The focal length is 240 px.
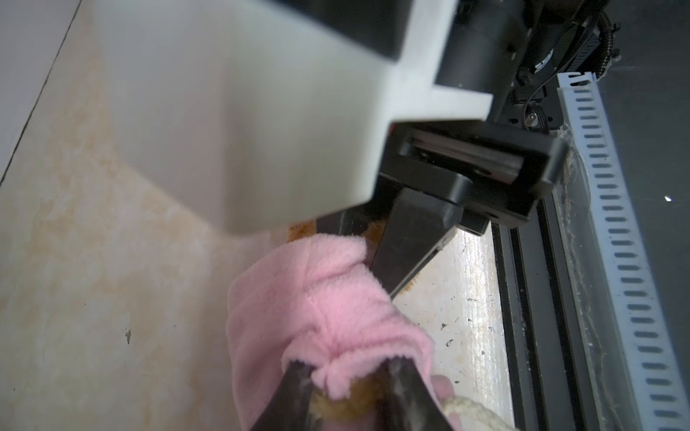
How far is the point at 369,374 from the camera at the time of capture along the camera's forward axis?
66 mm

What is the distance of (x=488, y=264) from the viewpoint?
250 millimetres

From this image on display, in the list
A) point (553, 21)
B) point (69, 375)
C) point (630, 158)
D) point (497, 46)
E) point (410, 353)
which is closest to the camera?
point (410, 353)

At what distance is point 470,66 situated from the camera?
0.090m

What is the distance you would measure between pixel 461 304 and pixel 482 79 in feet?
0.703

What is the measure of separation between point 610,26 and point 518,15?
33.1 centimetres

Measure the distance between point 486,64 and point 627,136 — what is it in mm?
301

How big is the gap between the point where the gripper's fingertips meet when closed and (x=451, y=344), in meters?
0.189

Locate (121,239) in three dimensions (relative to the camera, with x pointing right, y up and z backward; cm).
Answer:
(-30.0, -4.2, -31.7)

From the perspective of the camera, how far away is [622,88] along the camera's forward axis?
27.4cm

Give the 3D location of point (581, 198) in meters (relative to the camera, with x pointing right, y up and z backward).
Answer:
(0.241, 0.006, -0.249)

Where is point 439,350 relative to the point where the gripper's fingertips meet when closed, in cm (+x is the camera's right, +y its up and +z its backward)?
(8.9, -8.2, -14.0)

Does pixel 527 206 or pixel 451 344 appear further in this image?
pixel 451 344

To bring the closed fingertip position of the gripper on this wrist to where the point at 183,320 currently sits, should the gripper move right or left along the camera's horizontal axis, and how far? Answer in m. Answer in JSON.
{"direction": "left", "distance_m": 0.189}

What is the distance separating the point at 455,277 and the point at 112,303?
0.406m

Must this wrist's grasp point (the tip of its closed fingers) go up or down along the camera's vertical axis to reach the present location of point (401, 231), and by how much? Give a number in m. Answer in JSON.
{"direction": "up", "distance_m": 0.042}

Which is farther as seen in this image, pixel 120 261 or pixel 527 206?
pixel 120 261

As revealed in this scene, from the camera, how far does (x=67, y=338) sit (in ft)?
0.954

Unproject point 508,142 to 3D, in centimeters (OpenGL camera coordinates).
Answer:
(5.0, 1.8, -7.5)

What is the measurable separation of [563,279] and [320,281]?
268mm

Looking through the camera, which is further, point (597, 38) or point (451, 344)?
point (597, 38)

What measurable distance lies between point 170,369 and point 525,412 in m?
0.357

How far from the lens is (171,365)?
26.5 centimetres

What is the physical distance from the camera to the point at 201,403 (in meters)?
0.251

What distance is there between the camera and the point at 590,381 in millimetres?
211

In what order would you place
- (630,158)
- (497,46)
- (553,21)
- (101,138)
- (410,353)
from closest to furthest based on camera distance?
(410,353), (497,46), (553,21), (630,158), (101,138)

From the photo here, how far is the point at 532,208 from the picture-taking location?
0.084 meters
